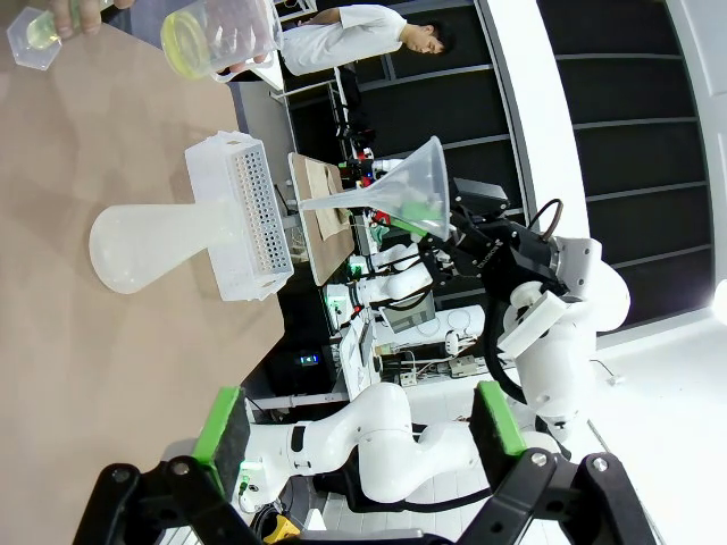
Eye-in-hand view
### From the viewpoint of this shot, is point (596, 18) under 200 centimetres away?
No.

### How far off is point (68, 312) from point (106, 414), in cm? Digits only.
11.4

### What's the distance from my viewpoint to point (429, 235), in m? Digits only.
0.403

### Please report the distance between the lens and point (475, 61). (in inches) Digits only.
163.8

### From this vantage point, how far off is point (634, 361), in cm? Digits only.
388.4

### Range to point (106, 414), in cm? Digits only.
35.9

